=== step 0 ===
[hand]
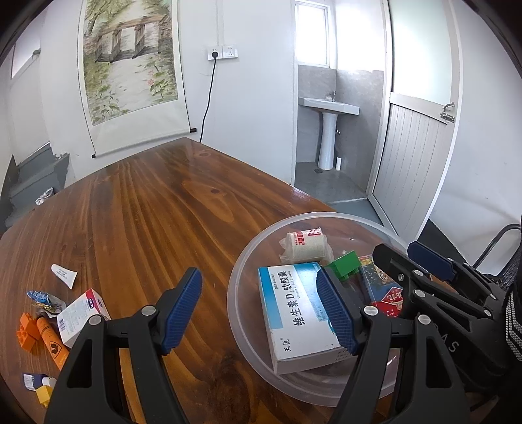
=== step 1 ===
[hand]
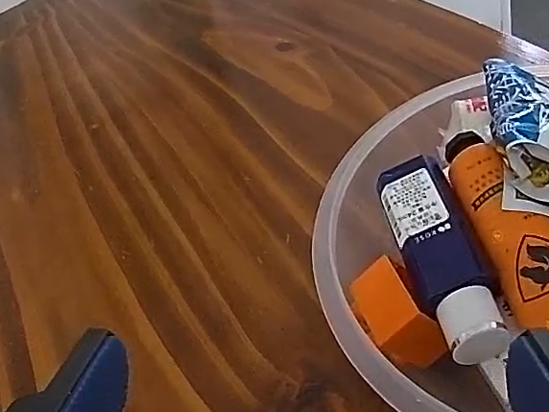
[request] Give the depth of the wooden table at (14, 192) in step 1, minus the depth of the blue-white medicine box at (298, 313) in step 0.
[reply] 9.3 inches
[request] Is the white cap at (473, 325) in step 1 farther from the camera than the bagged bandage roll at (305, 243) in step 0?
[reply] no
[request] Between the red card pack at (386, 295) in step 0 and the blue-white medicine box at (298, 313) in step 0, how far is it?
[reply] about 4.1 inches
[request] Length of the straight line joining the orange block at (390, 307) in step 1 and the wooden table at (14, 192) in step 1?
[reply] about 11.5 inches
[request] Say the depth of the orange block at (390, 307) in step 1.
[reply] about 8.0 inches
